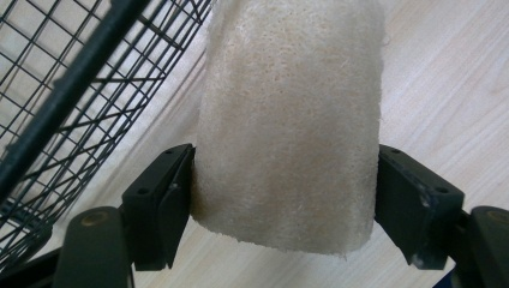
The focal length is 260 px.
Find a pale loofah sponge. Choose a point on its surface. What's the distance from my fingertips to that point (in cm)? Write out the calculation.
Where the fingertips would meet: pixel (276, 161), depth ≈ 11.4 cm
Pale loofah sponge: pixel (291, 120), depth ≈ 6.9 cm
Ahead = object depth - fingertip depth = 6.9 - 11.4 = -4.5 cm
Right of the fingertips ≈ 0.0 cm
Down from the fingertips ≈ -1.4 cm
Straight-line distance = sqrt(ahead^2 + right^2 + down^2) = sqrt((-4.5)^2 + 0.0^2 + (-1.4)^2) = 4.7 cm
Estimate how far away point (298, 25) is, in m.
0.064
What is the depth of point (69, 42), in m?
0.111
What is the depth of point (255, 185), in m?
0.073
